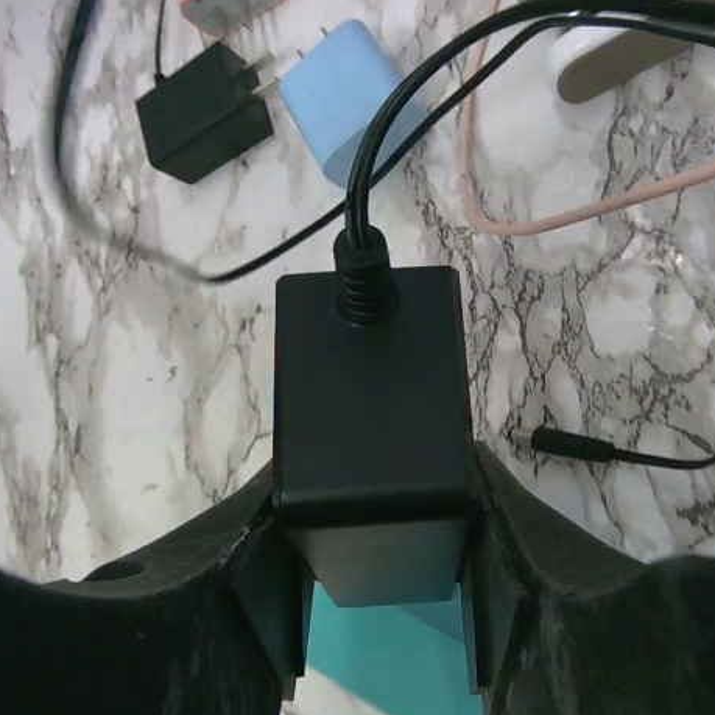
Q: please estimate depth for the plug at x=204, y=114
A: 9.7 in
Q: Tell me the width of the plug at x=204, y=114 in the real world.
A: 2.2 in
